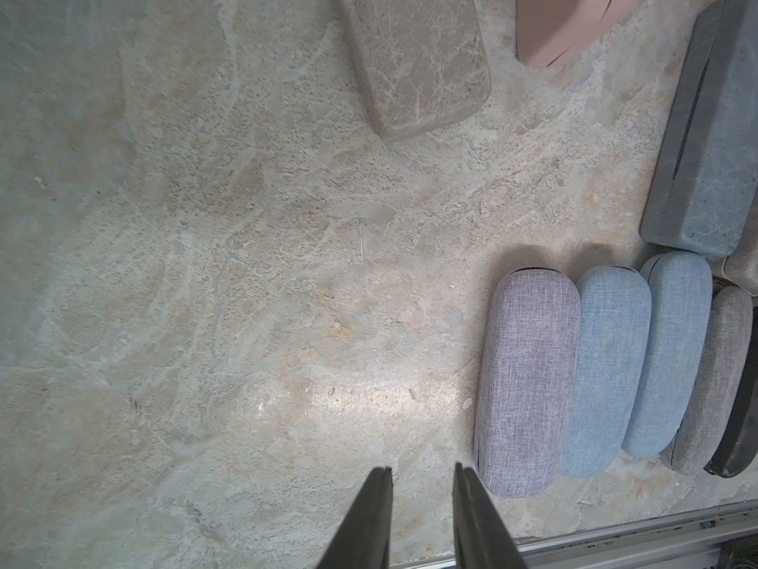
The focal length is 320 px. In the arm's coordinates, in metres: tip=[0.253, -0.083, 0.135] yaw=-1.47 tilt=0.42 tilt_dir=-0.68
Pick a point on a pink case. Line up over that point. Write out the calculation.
Pink case: pixel (558, 26)
Going straight down, the gripper lands at: (368, 346)
Error right in the image ≈ 0.095 m
Error up in the image ≈ 0.166 m
Image right, in the arm's axes = (cos(yaw), sin(yaw)) = (cos(-1.47), sin(-1.47)) = (0.101, -0.995)
Image up, in the arm's axes = (-sin(yaw), cos(yaw)) = (0.995, 0.101)
Move = error right × image right + error up × image up = 0.095 × (0.101, -0.995) + 0.166 × (0.995, 0.101) = (0.175, -0.078) m
Target = tip + move = (0.253, -0.083) + (0.175, -0.078) = (0.428, -0.161) m
Distance to move = √(0.175² + (-0.078)²) = 0.192 m
Already lined up (within 0.02 m)? 0.192 ≥ 0.02, so no
